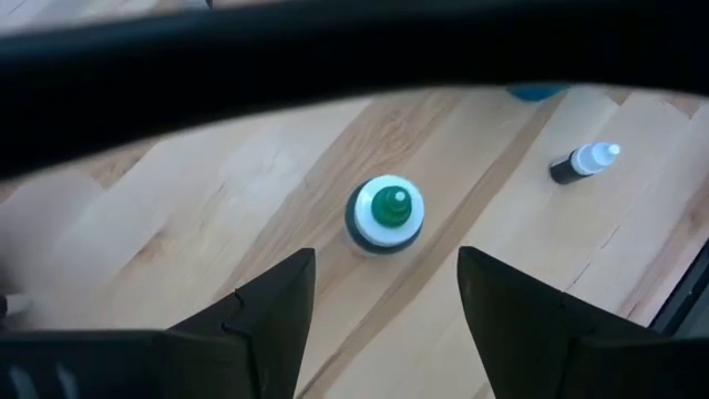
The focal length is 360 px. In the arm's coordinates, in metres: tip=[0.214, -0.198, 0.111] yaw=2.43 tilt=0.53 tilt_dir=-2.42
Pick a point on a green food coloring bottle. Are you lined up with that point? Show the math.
Green food coloring bottle: pixel (387, 214)
Going straight down, the gripper lands at: (359, 266)
Gap right in the image ~ 0.004 m
Gap up in the image ~ 0.019 m
Image right, in the arm's axes = (cos(yaw), sin(yaw)) = (cos(2.43), sin(2.43)) = (-0.757, 0.653)
Image up, in the arm's axes = (-sin(yaw), cos(yaw)) = (-0.653, -0.757)
Move = gap right * image right + gap up * image up = 0.004 * (-0.757, 0.653) + 0.019 * (-0.653, -0.757) = (-0.015, -0.012) m
New position = tip + move = (0.214, -0.198) + (-0.015, -0.012) = (0.199, -0.210) m
Length of the move = sqrt((-0.015)**2 + (-0.012)**2) = 0.019 m
Lined up (within 0.02 m)? 0.019 < 0.02, so yes
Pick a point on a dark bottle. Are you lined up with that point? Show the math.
Dark bottle: pixel (584, 162)
Going straight down, the gripper lands at: (359, 266)
Gap right in the image ~ 0.132 m
Gap up in the image ~ 0.060 m
Image right, in the arm's axes = (cos(yaw), sin(yaw)) = (cos(2.43), sin(2.43)) = (-0.757, 0.653)
Image up, in the arm's axes = (-sin(yaw), cos(yaw)) = (-0.653, -0.757)
Move = gap right * image right + gap up * image up = 0.132 * (-0.757, 0.653) + 0.060 * (-0.653, -0.757) = (-0.139, 0.041) m
New position = tip + move = (0.214, -0.198) + (-0.139, 0.041) = (0.075, -0.157) m
Length of the move = sqrt((-0.139)**2 + 0.041**2) = 0.145 m
Lined up (within 0.02 m)? 0.145 >= 0.02, so no
